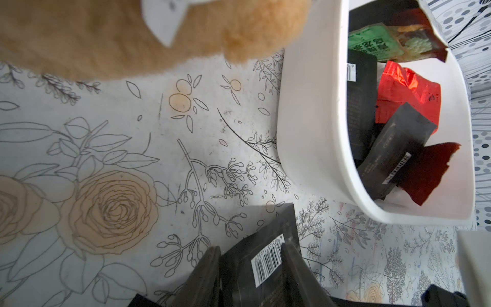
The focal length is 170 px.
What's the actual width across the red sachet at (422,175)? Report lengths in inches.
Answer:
1.2 inches
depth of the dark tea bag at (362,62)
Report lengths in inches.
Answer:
5.8 inches
